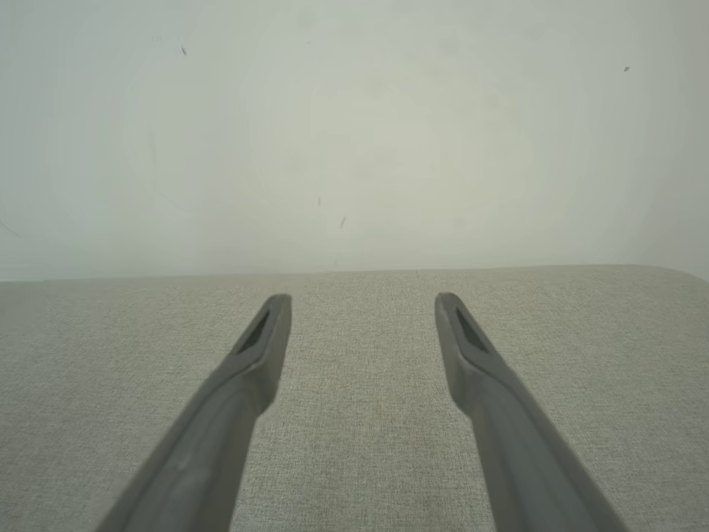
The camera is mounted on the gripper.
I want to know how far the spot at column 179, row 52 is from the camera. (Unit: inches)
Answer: about 18.0 in
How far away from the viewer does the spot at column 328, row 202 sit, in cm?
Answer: about 53.8 cm
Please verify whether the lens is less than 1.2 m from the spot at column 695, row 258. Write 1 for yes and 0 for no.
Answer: 1
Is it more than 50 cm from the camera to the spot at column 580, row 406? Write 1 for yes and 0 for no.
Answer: 0
